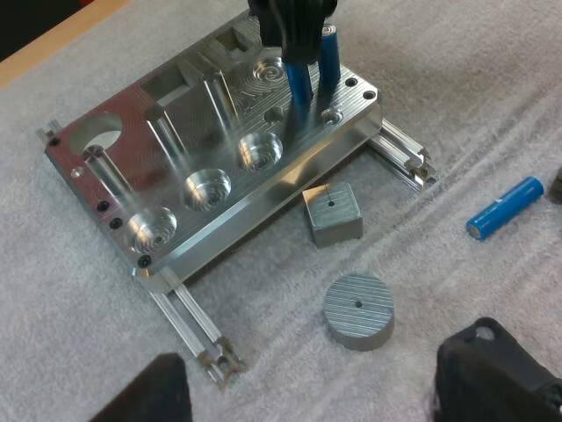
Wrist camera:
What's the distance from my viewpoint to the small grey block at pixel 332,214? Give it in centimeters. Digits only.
42.1

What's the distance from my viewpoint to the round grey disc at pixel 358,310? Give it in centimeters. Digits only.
37.7

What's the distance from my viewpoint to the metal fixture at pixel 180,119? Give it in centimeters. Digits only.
46.5

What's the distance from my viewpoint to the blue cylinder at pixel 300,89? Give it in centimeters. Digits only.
43.8

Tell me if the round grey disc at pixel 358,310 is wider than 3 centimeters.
yes

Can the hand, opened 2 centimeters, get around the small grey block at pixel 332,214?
no

